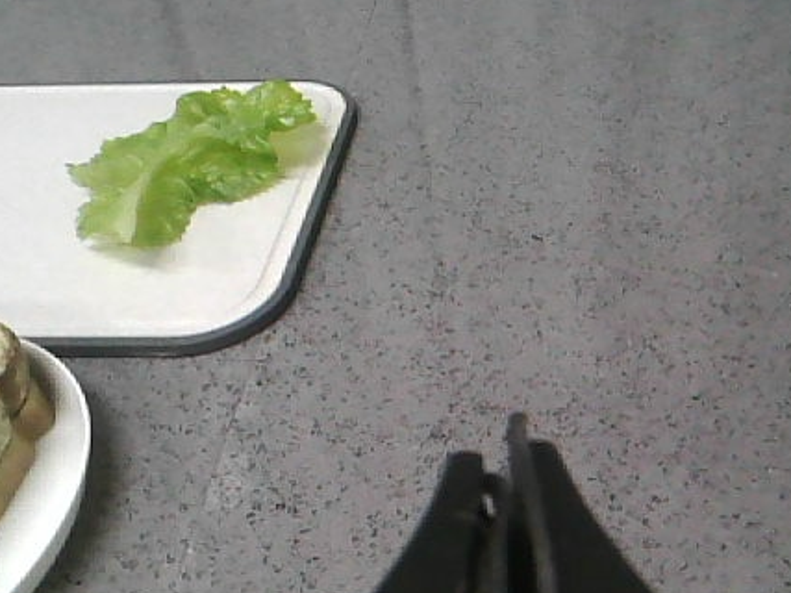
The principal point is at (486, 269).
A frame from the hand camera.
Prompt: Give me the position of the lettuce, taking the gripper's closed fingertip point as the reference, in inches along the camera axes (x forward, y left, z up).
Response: (14.5, 5.7, 3.7)

